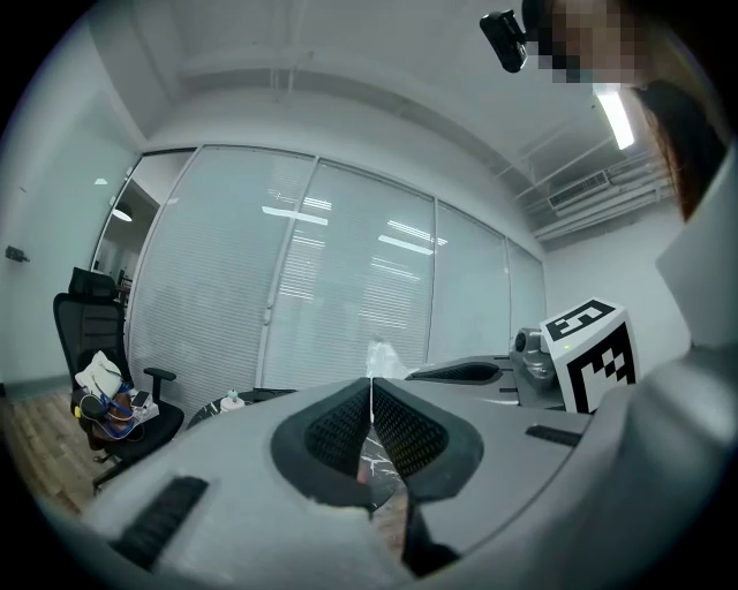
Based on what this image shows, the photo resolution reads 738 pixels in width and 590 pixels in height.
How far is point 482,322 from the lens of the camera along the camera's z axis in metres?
1.40

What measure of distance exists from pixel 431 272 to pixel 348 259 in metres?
0.65

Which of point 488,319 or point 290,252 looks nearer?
point 290,252

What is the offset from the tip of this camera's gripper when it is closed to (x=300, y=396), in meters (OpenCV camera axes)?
(-0.043, 0.000, -0.032)

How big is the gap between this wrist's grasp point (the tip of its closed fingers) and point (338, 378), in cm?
102.3

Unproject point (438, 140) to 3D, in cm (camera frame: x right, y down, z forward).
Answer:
(85.8, -191.4, 167.0)

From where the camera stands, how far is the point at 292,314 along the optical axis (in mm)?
978

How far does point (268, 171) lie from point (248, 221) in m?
0.46

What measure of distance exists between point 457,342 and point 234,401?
141.9 centimetres

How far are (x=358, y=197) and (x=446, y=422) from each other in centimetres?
141.2

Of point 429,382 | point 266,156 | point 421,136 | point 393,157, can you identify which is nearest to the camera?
point 429,382

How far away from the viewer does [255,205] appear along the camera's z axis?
0.99m

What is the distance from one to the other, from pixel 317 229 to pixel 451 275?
1.09 metres

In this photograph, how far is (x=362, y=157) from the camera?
1.30 metres

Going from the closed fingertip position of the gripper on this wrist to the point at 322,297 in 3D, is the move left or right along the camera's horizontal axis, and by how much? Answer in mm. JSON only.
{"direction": "left", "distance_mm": 300}

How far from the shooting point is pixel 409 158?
1457mm

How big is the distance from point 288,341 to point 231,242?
28.93 inches

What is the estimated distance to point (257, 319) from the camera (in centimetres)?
91.4

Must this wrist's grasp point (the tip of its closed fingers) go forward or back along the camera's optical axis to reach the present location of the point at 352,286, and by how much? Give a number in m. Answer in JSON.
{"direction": "forward", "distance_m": 1.002}

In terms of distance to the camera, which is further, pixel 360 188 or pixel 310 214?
pixel 360 188

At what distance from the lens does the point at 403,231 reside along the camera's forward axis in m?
1.29

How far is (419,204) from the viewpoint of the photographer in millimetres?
1393

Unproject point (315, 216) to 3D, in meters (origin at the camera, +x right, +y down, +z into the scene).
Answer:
(-0.373, -0.530, 1.110)

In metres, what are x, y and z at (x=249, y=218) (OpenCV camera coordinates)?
(-0.798, -0.498, 0.972)

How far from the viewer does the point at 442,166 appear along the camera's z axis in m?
1.58

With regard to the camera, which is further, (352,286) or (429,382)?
(352,286)

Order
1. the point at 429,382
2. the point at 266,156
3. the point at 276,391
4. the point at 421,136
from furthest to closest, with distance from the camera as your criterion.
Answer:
the point at 421,136
the point at 266,156
the point at 276,391
the point at 429,382
